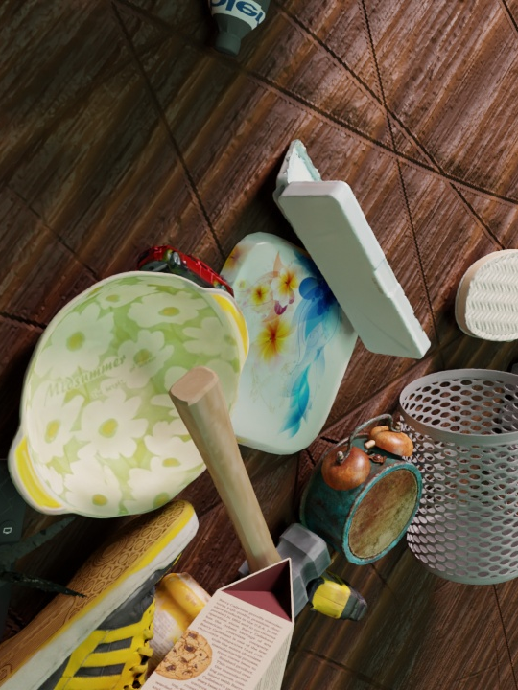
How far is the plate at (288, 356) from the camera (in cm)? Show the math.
Opposite edges: (270, 233), (287, 455)
Actual size across the view ≈ 20.4 cm
Size in pixels = √((287 − 270)² + (455 − 233)²) = 223 px
Focal length ≈ 880 px
Distance = focal length × actual size ÷ size in pixels = 880 × 20.4 ÷ 223 = 80.5 cm
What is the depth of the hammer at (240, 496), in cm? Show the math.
Opposite edges: (171, 386), (307, 600)
Actual size across the view ≈ 21.2 cm
Size in pixels = √((307 − 171)² + (600 − 386)²) = 254 px
Distance = focal length × actual size ÷ size in pixels = 880 × 21.2 ÷ 254 = 73.4 cm
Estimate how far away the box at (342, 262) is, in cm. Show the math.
Opposite edges: (288, 145), (420, 358)
Actual size across the view ≈ 22.1 cm
Size in pixels = √((420 − 288)² + (358 − 145)²) = 251 px
Distance = focal length × actual size ÷ size in pixels = 880 × 22.1 ÷ 251 = 77.5 cm
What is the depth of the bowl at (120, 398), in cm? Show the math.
Opposite edges: (127, 271), (127, 515)
Actual size across the view ≈ 18.6 cm
Size in pixels = 515 − 271 = 244 px
Distance = focal length × actual size ÷ size in pixels = 880 × 18.6 ÷ 244 = 67.1 cm
